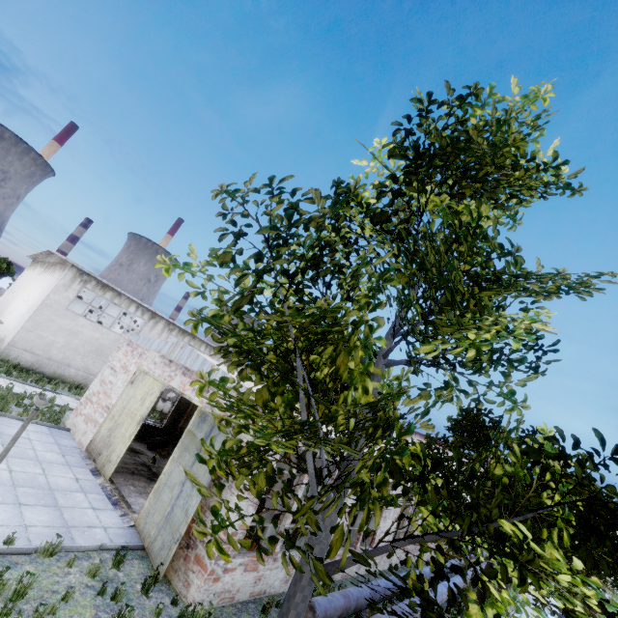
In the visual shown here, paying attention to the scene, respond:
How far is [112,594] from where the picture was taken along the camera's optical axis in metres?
6.70

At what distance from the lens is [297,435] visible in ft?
8.11

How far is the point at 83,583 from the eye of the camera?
680 centimetres

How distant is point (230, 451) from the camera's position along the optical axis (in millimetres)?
3244

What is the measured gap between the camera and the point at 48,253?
29125 mm

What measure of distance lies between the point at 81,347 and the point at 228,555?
90.3ft

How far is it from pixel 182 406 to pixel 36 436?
7.99m

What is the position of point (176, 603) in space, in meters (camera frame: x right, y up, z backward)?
(-3.18, -7.06, -7.39)

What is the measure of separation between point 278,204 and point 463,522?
12.0ft

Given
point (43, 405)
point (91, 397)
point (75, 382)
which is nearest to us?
point (43, 405)

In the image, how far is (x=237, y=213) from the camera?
3139mm

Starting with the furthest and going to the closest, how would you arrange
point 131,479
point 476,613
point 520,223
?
point 131,479, point 520,223, point 476,613

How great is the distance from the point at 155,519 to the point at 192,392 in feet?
13.0

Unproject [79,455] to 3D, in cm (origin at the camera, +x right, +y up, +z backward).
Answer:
(-957, -611, -1290)

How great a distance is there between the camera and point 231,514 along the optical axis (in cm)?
823

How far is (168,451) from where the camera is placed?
18.1 m

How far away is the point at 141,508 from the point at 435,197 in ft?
43.4

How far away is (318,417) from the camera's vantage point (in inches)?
137

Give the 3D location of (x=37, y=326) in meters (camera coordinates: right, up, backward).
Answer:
(-19.17, -1.26, -21.80)

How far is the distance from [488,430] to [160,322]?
87.0 ft

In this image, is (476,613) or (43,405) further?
(43,405)

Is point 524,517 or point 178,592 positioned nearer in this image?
point 524,517

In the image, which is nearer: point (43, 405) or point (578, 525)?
point (43, 405)
